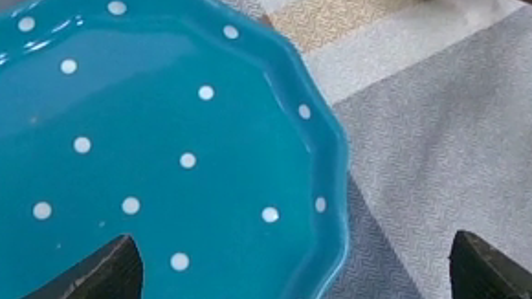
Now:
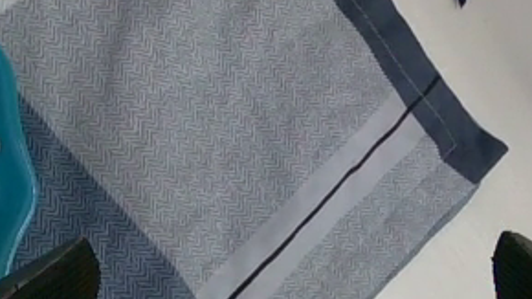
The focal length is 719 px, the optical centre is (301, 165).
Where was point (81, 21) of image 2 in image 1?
[407, 114]
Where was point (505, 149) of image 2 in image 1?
out of view
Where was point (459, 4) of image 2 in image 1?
out of view
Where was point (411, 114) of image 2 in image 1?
out of view
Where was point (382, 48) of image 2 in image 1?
out of view
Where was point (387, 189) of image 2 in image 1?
out of view
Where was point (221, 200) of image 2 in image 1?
hidden
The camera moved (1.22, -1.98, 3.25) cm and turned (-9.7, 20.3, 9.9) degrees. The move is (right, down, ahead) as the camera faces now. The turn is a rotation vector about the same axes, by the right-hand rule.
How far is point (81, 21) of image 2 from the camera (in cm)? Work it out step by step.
Match in image 1: (407, 114)
Lens distortion: small
With the camera's turn undone = (407, 114) rotated by (9.7, -20.3, -9.9) degrees = (127, -9)
Shift in x = 127 − 81 = 46 px
Pixels from centre = 127 − 301 = -174 px
Depth = (focal length × move right − pixels from centre × move ahead) ÷ shift = (719 × 1.22 − (-174) × 3.25) ÷ 46 = (877.18 − (-565.5)) ÷ 46 = 1442.68 ÷ 46 = 31.4 cm
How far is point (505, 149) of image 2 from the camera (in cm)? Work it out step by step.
Match in image 1: out of view, so can't triangulate
Depth ≈ 39.7 cm
